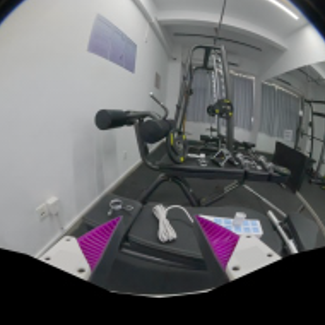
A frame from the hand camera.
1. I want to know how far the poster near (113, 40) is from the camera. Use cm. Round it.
about 104cm
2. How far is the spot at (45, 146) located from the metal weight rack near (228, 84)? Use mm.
about 2433mm
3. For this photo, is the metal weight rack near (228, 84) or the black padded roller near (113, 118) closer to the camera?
the black padded roller
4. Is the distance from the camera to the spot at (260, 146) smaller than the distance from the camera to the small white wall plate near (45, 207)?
no
